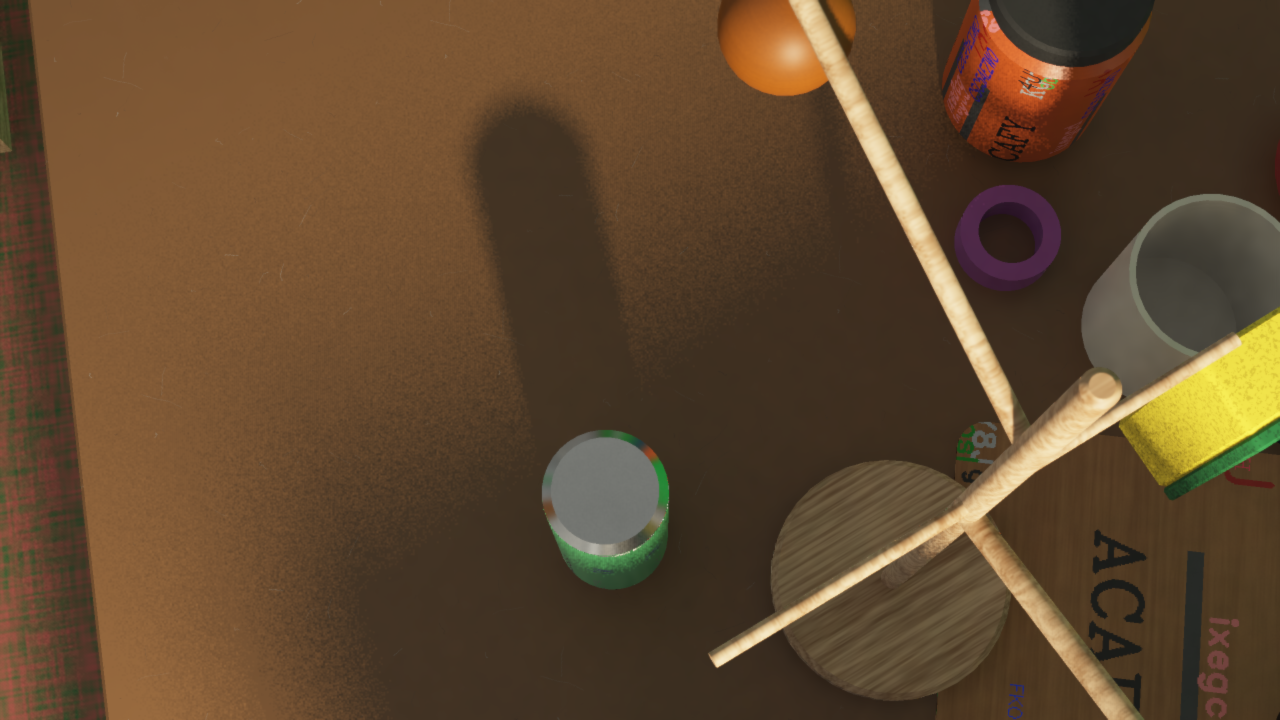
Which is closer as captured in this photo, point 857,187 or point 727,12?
point 727,12

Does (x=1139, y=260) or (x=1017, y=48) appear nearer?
(x=1017, y=48)

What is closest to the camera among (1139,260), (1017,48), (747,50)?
(747,50)

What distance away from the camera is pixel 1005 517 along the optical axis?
0.853 meters

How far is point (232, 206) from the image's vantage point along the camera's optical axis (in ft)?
2.944

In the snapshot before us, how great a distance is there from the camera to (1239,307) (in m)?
0.865

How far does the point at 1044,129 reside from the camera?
33.38 inches

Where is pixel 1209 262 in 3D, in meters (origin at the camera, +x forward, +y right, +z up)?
(0.866, 0.282, 0.048)

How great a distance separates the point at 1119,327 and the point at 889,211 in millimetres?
137

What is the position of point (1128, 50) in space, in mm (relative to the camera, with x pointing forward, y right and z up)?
(789, 220, 140)

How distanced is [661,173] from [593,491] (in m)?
0.232

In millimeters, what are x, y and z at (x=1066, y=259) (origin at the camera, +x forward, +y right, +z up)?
(886, 216, 51)

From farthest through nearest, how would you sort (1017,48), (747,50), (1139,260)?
(1139,260) → (1017,48) → (747,50)

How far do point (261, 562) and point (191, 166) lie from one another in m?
0.210

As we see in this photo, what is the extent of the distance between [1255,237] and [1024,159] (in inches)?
4.96

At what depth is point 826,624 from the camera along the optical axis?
2.714ft

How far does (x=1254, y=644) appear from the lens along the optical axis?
837 mm

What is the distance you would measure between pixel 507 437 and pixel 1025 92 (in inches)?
11.75

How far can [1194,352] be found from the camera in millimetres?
779

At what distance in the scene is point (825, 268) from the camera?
2.907 ft

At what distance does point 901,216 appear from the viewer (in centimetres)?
50.4

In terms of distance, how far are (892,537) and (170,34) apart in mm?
456

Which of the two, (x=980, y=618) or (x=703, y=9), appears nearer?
(x=980, y=618)
